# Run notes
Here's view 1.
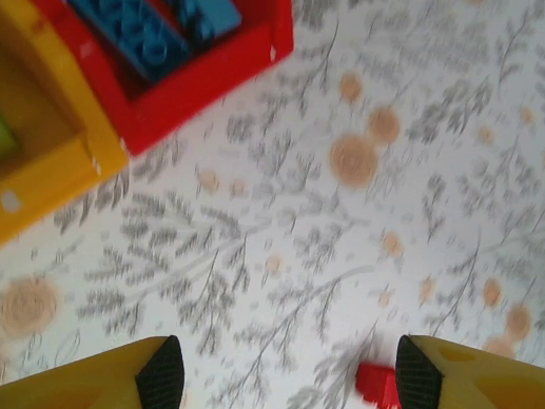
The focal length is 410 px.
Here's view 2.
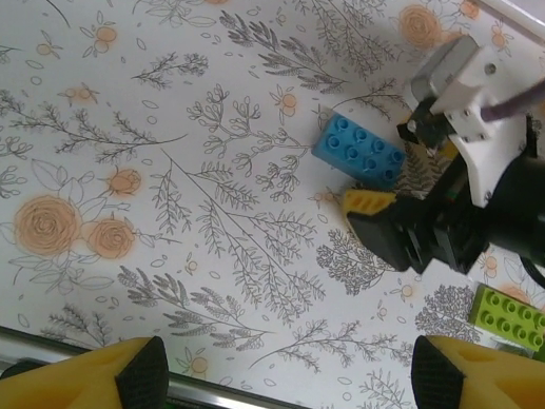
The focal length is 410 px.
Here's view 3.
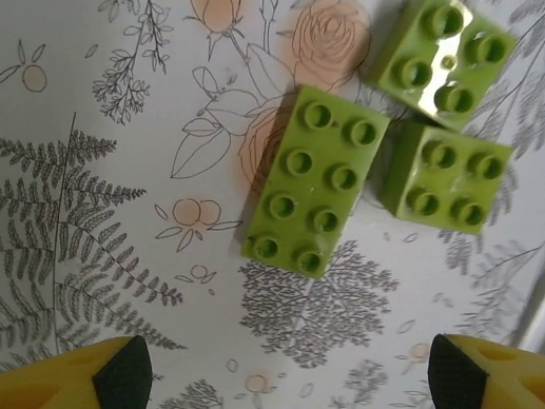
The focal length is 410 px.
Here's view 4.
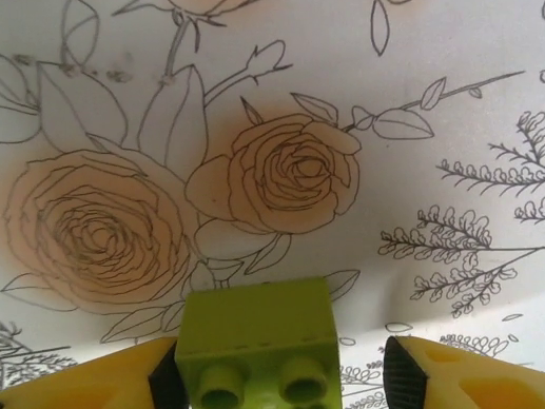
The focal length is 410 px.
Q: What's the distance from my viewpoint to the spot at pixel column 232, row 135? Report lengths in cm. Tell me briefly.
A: Its depth is about 7.6 cm.
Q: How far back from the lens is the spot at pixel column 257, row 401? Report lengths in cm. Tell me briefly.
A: It's roughly 8.3 cm from the lens.
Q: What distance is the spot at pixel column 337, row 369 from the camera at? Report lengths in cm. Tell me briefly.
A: 8.0 cm, roughly.
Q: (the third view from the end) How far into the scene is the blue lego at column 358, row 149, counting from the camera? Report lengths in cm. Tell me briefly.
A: Roughly 30.2 cm from the viewpoint.
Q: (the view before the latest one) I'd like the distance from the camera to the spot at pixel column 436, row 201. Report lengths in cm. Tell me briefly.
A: About 13.1 cm.
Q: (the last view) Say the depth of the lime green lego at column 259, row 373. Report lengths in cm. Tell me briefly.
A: The depth is 7.9 cm.
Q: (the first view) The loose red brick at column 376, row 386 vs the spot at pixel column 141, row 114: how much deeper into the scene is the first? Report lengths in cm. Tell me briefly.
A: 5.6 cm, approximately.
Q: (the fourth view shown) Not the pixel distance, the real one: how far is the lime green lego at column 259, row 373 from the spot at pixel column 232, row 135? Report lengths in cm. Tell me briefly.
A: I get 4.6 cm.
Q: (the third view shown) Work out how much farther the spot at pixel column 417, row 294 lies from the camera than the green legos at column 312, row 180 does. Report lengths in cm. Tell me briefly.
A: Estimated 2.6 cm.
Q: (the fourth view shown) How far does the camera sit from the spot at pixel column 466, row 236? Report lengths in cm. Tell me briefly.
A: The spot at pixel column 466, row 236 sits about 8.9 cm away.
